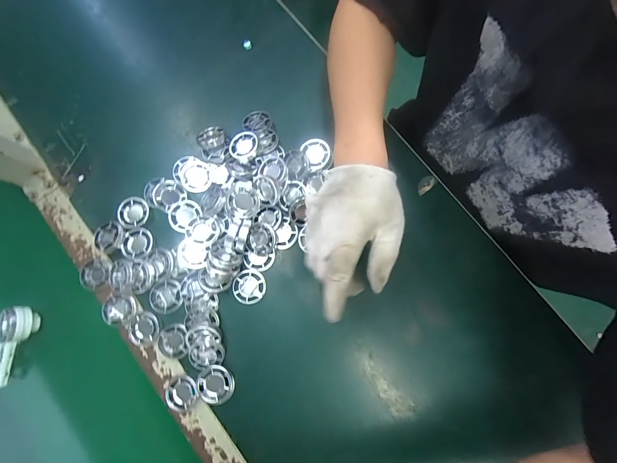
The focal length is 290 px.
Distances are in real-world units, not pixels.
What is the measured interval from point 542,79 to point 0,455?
70.0 cm

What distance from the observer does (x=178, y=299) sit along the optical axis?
1.169 feet

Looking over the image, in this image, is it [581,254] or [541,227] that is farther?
[541,227]

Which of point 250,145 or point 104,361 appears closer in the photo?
point 250,145

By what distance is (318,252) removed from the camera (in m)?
0.275

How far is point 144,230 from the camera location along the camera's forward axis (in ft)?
1.218

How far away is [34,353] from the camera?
0.379m

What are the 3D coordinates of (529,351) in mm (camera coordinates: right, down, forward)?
(239, 129, 319)

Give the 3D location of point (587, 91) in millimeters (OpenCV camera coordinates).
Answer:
(211, -106, 223)

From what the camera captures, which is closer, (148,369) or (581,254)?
(581,254)

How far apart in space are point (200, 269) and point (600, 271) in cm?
40.3

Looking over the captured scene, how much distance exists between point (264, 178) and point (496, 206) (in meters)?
0.303

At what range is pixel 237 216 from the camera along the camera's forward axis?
0.349 metres

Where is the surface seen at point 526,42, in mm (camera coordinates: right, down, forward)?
(182, -157, 246)

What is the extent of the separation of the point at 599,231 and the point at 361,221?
209 millimetres

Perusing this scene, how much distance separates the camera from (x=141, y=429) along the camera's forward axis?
40.6cm

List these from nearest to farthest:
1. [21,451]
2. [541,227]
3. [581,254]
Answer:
[581,254]
[541,227]
[21,451]

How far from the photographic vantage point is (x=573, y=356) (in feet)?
0.977

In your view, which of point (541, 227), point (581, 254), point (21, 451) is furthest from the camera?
point (21, 451)

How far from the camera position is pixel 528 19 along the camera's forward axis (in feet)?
0.783

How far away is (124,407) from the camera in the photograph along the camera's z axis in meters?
0.410

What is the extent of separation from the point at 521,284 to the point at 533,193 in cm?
10.3

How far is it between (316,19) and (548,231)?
4.755ft
